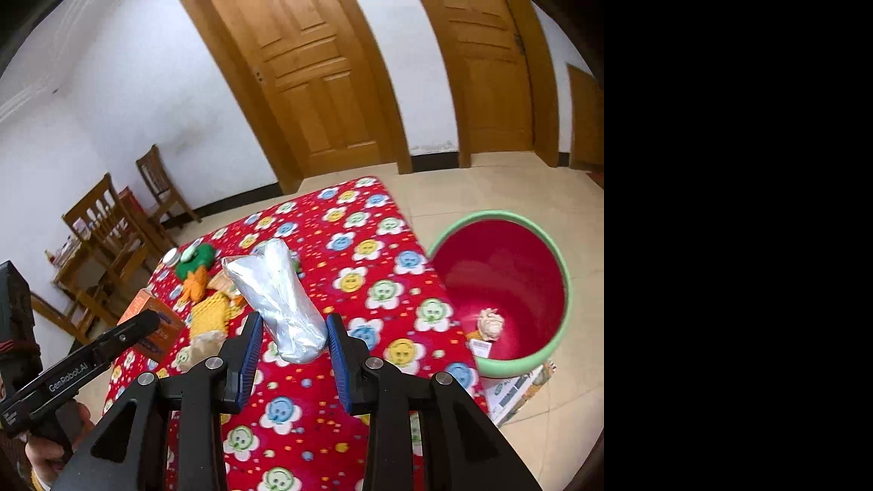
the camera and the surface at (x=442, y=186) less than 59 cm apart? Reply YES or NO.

NO

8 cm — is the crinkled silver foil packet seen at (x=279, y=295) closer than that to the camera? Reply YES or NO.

NO

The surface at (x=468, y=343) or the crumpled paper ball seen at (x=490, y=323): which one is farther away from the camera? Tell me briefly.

The crumpled paper ball seen at (x=490, y=323) is farther.

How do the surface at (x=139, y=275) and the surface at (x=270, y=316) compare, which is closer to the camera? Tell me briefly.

The surface at (x=270, y=316) sits closer.

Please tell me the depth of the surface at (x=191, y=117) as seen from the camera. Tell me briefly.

The camera is 141.7 cm from the surface at (x=191, y=117).

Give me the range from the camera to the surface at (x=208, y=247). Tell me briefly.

Roughly 43.4 cm from the viewpoint.

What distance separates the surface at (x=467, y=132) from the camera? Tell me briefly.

About 101.2 cm from the camera.

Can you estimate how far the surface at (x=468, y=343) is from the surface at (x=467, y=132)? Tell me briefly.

I get 152.5 cm.

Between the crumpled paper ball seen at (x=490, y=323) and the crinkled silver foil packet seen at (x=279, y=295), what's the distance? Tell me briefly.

About 45.6 cm.

